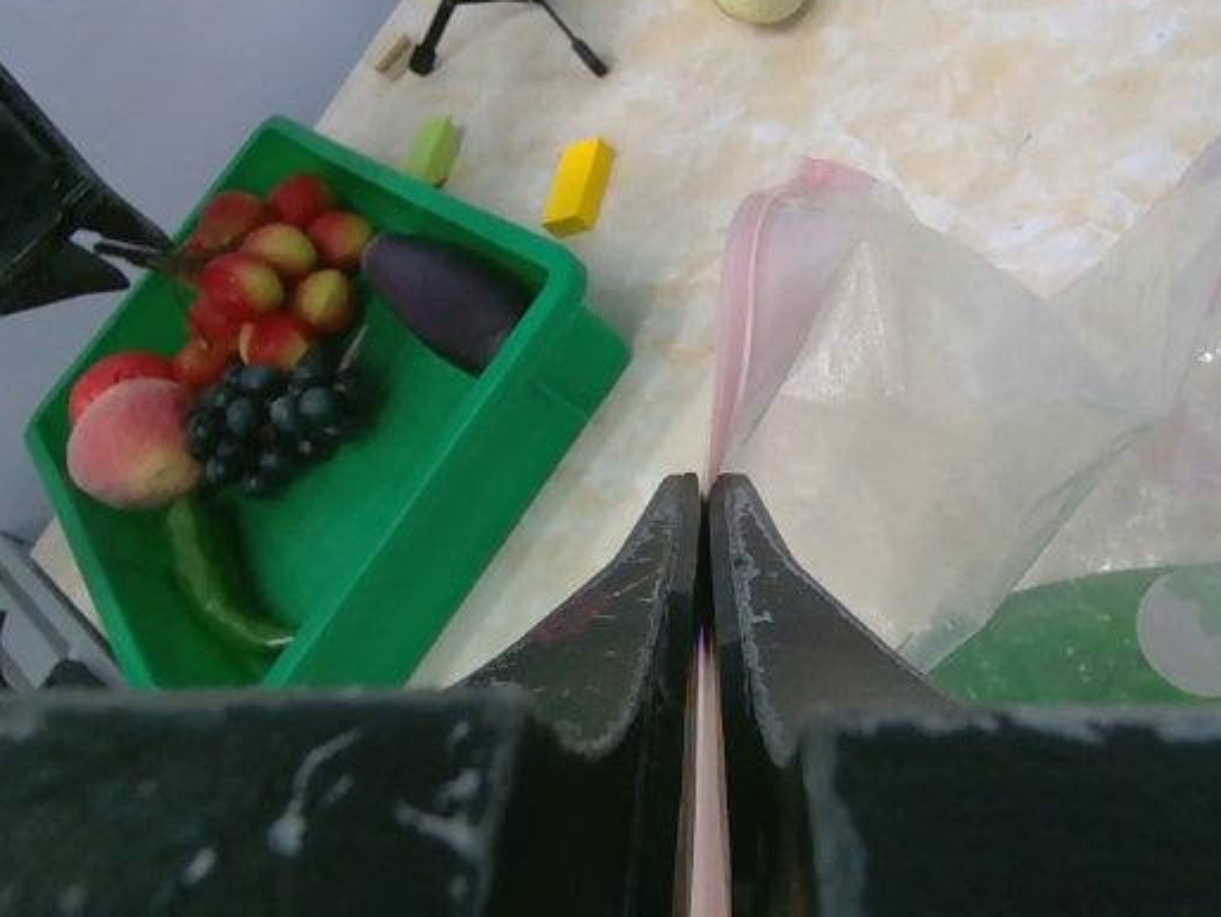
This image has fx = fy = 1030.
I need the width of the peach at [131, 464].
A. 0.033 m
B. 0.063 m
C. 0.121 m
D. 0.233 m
B. 0.063 m
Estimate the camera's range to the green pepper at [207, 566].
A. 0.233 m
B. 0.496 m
B. 0.496 m
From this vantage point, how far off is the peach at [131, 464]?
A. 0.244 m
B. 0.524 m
B. 0.524 m
